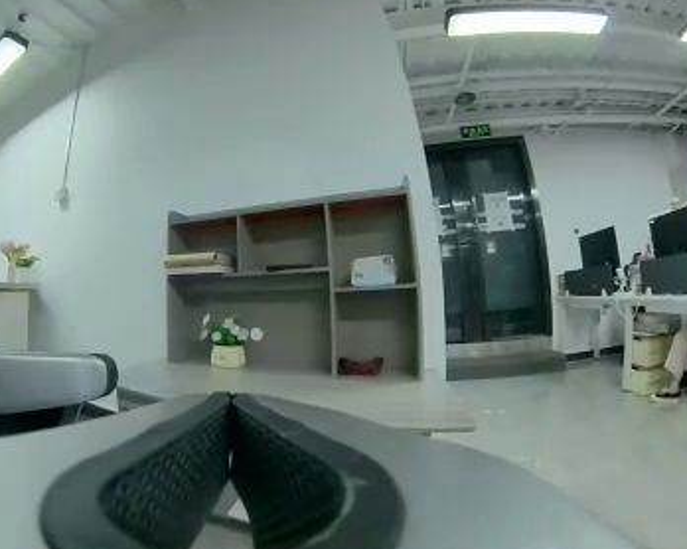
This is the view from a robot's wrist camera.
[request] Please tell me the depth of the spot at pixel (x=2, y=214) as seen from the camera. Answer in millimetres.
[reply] 1308 millimetres.
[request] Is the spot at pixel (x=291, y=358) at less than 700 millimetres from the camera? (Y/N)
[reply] N.
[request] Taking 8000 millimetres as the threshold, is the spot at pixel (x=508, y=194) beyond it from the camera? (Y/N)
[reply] N.
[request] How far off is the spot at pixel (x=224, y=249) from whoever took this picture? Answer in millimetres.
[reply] 1087 millimetres.
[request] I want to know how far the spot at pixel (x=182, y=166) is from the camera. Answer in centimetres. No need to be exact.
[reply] 114 centimetres.
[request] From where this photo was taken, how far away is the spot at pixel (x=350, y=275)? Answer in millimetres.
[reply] 1050 millimetres.
